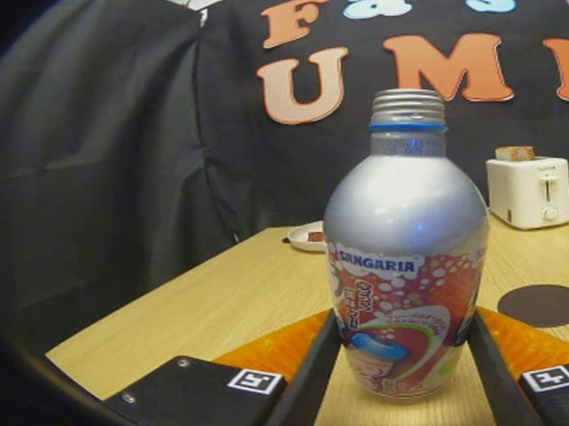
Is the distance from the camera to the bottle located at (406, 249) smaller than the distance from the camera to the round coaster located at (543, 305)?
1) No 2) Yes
2
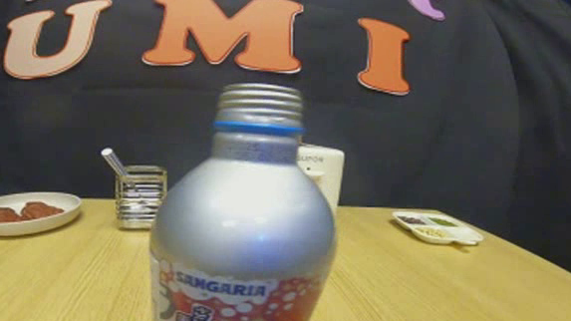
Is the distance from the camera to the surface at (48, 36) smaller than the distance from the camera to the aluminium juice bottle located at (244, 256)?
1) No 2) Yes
1
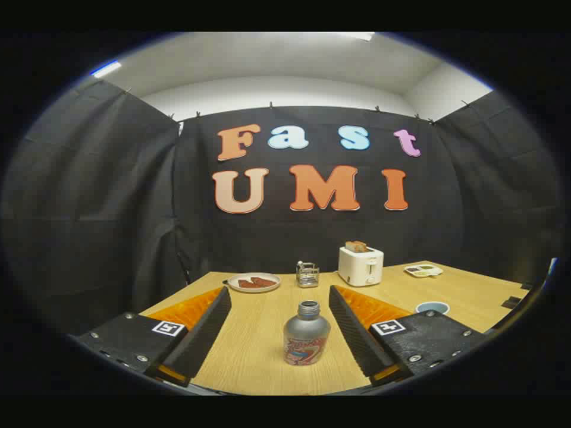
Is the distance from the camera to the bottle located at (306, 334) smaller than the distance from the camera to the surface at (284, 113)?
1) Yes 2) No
1
